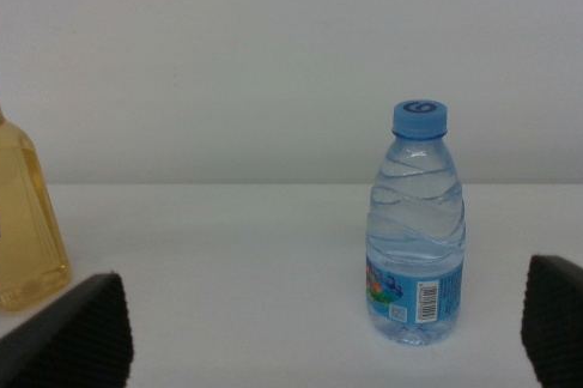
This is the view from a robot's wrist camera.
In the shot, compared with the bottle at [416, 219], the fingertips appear lower.
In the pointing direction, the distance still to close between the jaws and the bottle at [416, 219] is 20cm.
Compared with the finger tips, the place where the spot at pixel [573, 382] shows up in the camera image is lower.
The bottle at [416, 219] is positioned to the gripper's right.
